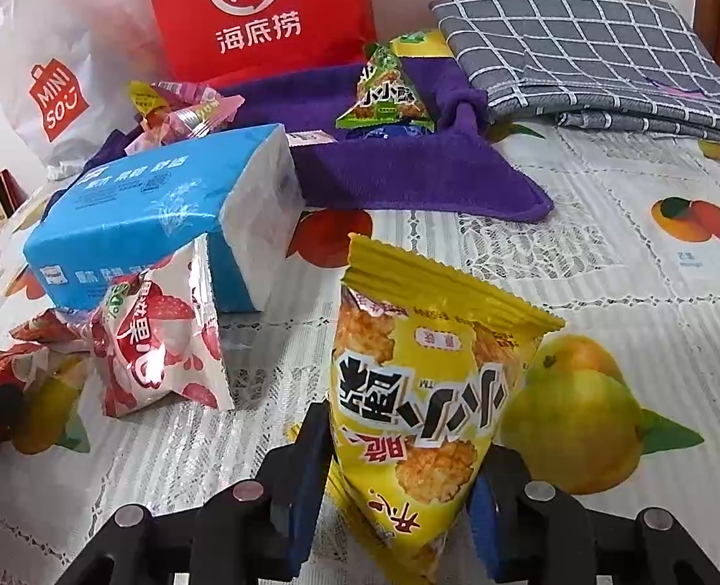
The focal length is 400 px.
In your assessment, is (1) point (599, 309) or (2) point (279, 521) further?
(1) point (599, 309)

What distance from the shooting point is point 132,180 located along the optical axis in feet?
0.587

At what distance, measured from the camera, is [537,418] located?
122 millimetres

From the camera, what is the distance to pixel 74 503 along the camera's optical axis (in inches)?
4.67

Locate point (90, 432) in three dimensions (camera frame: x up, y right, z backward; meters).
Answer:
(-0.061, -0.124, -0.145)

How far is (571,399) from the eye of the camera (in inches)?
4.89

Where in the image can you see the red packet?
(13, 365)

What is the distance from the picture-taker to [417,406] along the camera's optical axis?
0.248 feet

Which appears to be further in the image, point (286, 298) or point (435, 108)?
point (435, 108)

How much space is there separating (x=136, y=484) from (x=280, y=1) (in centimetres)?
40.9

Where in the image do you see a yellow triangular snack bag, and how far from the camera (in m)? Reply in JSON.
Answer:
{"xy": [425, 365], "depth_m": 0.075}

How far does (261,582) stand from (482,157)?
0.686ft

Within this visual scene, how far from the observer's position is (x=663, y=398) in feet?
0.376

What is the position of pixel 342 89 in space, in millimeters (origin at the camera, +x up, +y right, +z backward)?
(202, -20, -367)

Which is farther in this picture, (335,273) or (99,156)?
(99,156)

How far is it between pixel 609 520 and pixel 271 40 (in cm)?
44.7

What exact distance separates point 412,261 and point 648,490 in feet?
0.357

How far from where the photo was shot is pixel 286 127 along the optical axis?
0.336 meters

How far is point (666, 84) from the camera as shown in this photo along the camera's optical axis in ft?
0.918
